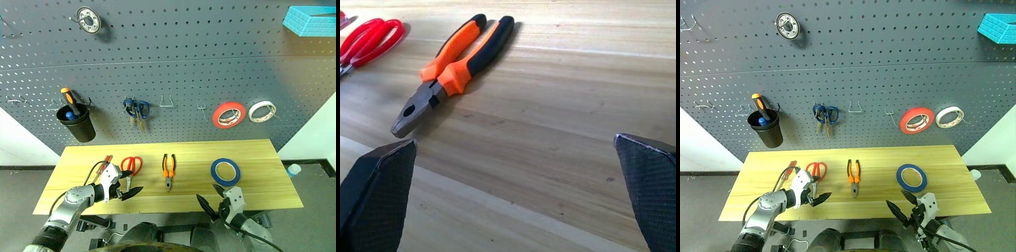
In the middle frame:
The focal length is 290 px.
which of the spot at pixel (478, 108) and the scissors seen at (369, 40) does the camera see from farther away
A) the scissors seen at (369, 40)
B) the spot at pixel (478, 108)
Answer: A
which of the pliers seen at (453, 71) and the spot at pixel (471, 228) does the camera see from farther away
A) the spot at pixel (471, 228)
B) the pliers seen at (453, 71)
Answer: B
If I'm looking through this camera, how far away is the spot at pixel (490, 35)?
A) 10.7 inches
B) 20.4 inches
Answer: A
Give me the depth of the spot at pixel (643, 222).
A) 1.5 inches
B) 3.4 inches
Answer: B
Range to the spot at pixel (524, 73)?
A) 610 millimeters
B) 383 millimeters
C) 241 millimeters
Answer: C
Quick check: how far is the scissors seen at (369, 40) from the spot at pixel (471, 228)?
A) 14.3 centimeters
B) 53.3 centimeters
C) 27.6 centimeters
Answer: C
